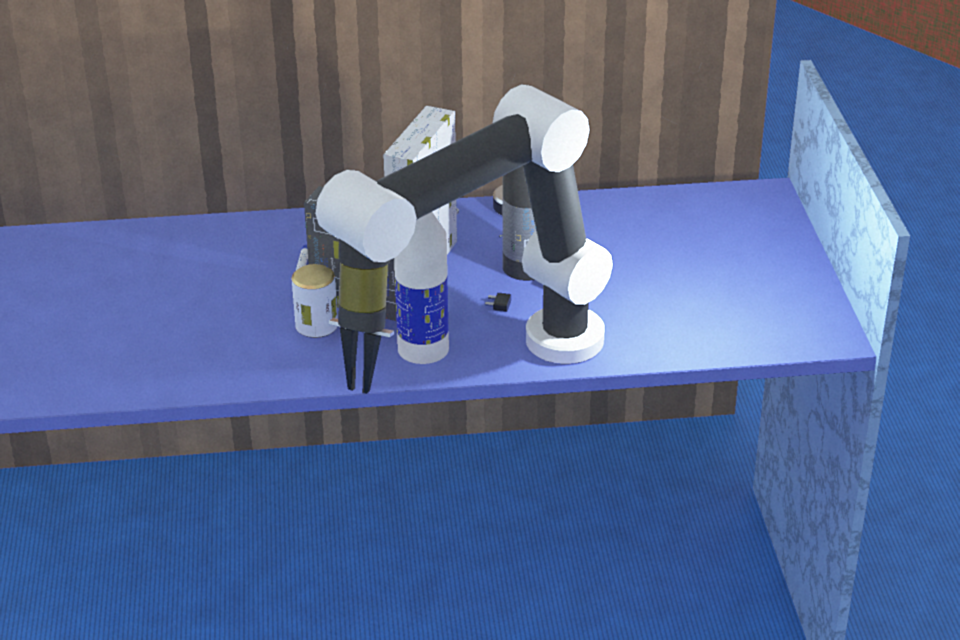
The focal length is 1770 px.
So how far is the can at [314, 300] from the charger at [500, 302]? Tell me briefly.
Somewhere around 0.34 m.
Quick one: depth of the can at [314, 300]? Answer in a sentence.
It's about 3.02 m away.
Of point [877, 621] and the bottle at [423, 294], which is a longer way from the camera? Answer in a sentence.
The more distant is point [877, 621].
Tell me how far into the scene the charger at [500, 302] sits, measured from the camera. Tell me briefly.
Roughly 3.12 m.
What's the distance from my viewpoint to point [337, 229]? Answer in a sentence.
It's about 2.61 m away.
